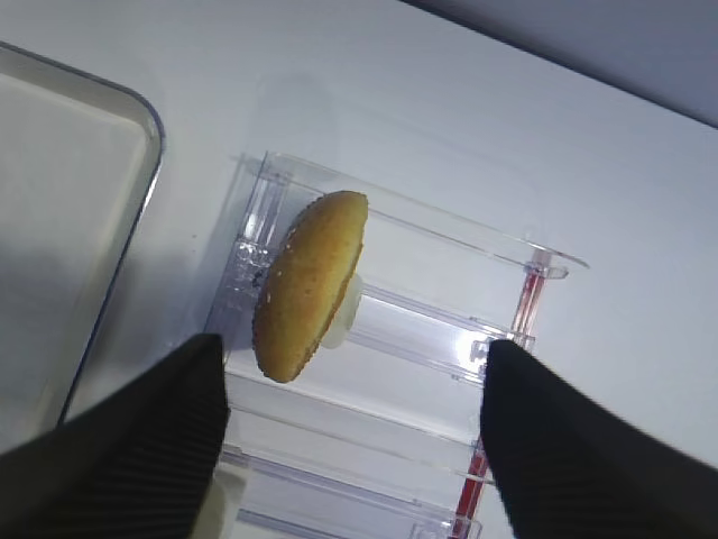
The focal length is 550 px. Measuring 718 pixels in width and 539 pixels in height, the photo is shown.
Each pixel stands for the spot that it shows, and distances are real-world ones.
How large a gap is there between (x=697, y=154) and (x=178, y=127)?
12.64 inches

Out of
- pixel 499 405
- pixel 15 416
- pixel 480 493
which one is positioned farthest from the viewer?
pixel 480 493

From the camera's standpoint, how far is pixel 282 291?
0.227 m

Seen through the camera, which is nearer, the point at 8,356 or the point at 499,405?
the point at 499,405

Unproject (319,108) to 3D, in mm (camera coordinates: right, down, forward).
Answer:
(-25, -85, 322)

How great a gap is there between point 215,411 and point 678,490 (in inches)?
3.24

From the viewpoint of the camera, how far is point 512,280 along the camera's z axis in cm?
33.3

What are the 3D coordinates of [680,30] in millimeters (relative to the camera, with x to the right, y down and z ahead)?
(167, -116, 290)

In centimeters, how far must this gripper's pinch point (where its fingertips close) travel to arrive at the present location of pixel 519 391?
3.8

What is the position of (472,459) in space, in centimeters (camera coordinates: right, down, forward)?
(6.5, 12.1, 32.3)

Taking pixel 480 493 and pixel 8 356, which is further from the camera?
pixel 480 493

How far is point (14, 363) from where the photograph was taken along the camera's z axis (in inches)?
11.41

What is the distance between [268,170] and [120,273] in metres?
0.099

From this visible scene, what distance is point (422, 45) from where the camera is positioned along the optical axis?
1.090 feet

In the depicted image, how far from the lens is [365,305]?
0.319m

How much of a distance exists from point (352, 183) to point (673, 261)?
0.209 metres

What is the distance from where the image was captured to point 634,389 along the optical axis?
34.0cm

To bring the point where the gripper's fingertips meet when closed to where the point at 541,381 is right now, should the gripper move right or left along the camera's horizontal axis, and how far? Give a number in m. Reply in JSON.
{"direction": "right", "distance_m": 0.032}

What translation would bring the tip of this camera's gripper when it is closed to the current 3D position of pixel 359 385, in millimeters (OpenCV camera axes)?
(-1, 52, 194)

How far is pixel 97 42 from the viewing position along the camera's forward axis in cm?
30.5

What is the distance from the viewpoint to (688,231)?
0.351m

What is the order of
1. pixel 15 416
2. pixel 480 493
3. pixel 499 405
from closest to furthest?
pixel 499 405, pixel 15 416, pixel 480 493

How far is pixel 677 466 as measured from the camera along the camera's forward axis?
71mm

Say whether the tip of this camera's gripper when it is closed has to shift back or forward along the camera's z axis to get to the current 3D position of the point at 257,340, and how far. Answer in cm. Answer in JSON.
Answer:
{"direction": "forward", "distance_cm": 12.1}

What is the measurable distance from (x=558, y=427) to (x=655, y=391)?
12.07 inches

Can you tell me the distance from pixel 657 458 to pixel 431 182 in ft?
0.871
